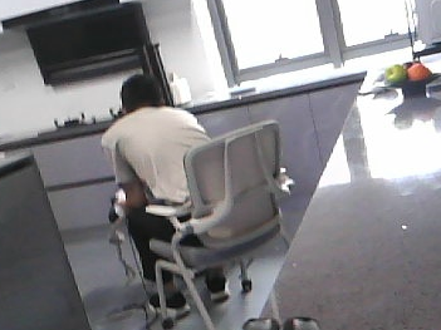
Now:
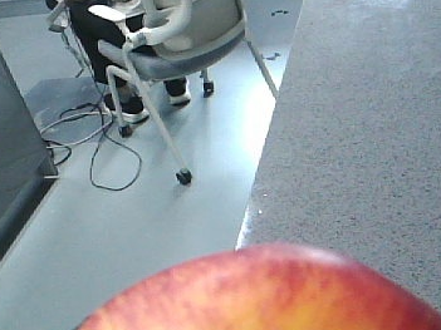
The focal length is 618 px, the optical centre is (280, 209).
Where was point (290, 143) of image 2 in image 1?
[314, 236]
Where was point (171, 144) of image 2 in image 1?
[211, 328]
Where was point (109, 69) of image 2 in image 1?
[158, 264]
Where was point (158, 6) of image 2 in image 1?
[205, 201]
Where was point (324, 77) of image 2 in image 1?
[343, 199]
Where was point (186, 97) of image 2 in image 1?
[226, 293]
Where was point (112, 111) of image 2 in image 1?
[156, 307]
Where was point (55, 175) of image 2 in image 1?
out of view
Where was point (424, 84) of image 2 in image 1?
[426, 195]
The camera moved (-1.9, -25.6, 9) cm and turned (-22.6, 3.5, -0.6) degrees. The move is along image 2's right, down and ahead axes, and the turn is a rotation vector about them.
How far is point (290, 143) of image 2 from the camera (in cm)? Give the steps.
In image 1: (314, 236)
Lens distortion: small
Without the rotation = (314, 236) rotated by (22.6, -3.5, 0.6) degrees = (278, -17)
Parallax in y = -17 - 143 = -160 px
Pixels from centre = -17 - 209 = -226 px
Depth = (focal length * move down - pixels from centre * move ahead) / parallax = (618 * (-25.6) - (-226) * 9) / (-160) = (-15820.8 - (-2034)) / (-160) = -13786.8 / (-160) = 86.2 cm
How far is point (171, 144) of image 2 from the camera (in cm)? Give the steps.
In image 1: (211, 328)
Lens distortion: small
Without the rotation = (211, 328) rotated by (22.6, -3.5, 0.6) degrees = (172, 80)
Parallax in y = 80 - 144 = -64 px
Pixels from centre = 80 - 209 = -129 px
Depth = (focal length * move down - pixels from centre * move ahead) / parallax = (618 * (-25.6) - (-129) * 9) / (-64) = (-15820.8 - (-1161)) / (-64) = -14659.8 / (-64) = 229.1 cm
